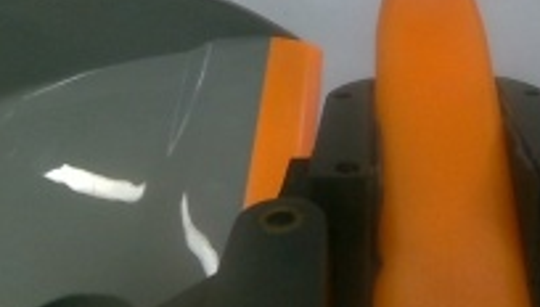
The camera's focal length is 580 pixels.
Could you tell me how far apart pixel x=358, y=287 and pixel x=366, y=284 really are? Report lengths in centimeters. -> 0.1 centimeters.
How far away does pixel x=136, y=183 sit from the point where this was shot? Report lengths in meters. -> 0.174 meters.
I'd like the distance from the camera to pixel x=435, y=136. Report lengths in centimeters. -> 8.9 centimeters.
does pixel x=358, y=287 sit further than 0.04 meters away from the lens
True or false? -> True.
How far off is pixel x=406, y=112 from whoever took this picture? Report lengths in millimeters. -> 94 millimeters.
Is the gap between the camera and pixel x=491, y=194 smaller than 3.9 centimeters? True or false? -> False.
